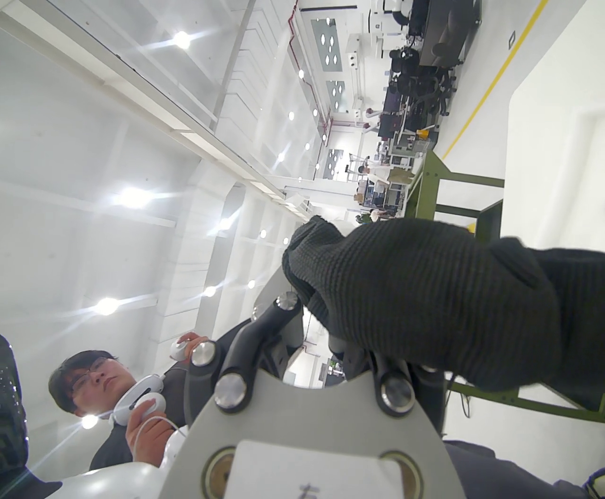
* **lens-to-point <105, 401> distance:** 64.0 centimetres
* **point <305, 364> distance from lens:** 649.9 centimetres
* **estimated depth of point <507, 361>:** 7.2 centimetres
* **point <522, 343> compared to point <140, 371>, nearer:** point <522, 343>
* **Euclidean distance point <507, 361> to point <305, 364>:** 737.2 centimetres
